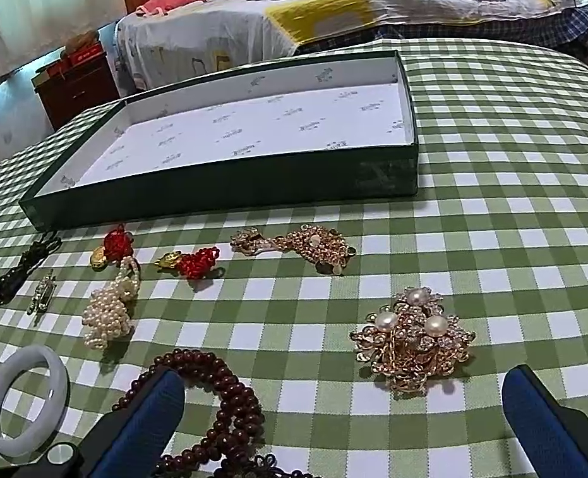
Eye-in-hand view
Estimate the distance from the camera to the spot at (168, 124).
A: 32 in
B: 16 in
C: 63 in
B: 16 in

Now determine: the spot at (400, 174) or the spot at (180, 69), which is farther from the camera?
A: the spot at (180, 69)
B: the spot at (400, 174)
A: the spot at (180, 69)

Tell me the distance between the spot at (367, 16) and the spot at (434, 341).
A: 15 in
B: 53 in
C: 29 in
C: 29 in

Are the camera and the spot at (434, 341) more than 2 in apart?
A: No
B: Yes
B: Yes

